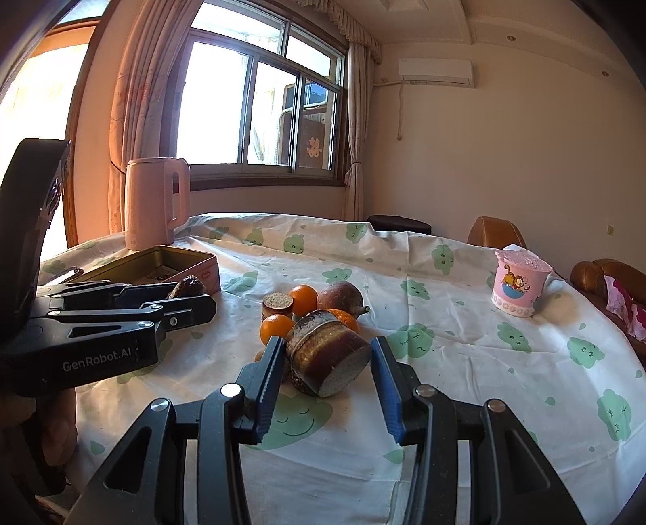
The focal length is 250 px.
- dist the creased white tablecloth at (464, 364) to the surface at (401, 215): 2481 mm
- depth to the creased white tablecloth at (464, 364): 206 mm
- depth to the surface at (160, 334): 98 mm
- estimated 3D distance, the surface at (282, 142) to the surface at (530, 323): 2005 mm
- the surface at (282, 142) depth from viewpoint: 1770 mm
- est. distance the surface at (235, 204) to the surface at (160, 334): 1535 mm
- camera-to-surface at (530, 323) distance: 274 mm
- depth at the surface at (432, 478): 39 mm
